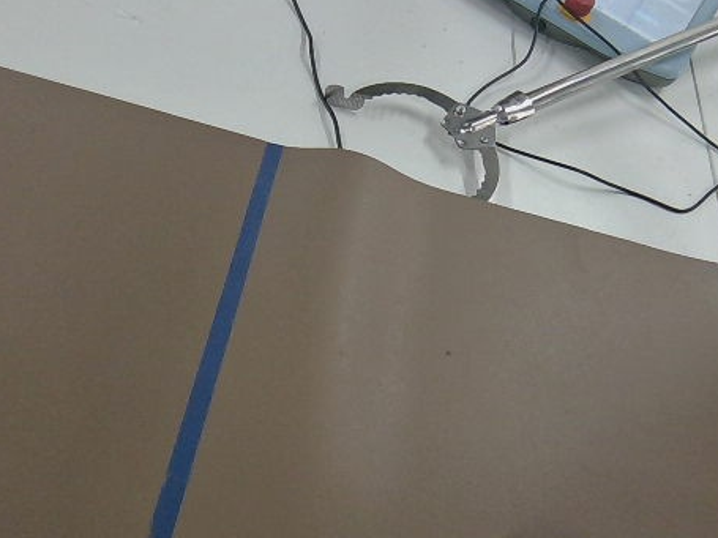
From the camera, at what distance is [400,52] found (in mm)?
691

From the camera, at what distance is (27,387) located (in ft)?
1.099

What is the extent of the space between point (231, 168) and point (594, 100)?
17.17 inches

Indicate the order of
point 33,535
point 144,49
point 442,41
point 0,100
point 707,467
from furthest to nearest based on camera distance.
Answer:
point 442,41
point 144,49
point 0,100
point 707,467
point 33,535

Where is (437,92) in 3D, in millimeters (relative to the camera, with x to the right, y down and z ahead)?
(69, -155, 643)

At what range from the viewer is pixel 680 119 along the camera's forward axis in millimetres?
740

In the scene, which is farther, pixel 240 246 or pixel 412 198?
pixel 412 198

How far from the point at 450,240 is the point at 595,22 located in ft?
1.395

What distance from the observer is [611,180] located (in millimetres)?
665

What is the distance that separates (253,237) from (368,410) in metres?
0.117

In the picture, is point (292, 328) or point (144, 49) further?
point (144, 49)

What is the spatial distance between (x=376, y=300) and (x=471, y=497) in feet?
0.379

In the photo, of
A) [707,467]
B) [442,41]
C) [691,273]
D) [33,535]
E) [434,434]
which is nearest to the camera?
[33,535]

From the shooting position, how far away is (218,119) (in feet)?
1.949

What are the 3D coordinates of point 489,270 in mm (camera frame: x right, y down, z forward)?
(78, 1, 434)

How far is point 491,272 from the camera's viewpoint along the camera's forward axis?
1.423 ft

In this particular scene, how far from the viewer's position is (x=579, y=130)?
0.693m

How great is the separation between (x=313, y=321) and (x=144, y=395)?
0.092m

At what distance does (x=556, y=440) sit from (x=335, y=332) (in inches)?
5.10

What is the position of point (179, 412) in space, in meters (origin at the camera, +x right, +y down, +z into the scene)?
(-0.083, 0.067, 0.344)

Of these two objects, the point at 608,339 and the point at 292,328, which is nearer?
the point at 292,328

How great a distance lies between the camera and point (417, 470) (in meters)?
0.354

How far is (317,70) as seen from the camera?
65.2cm
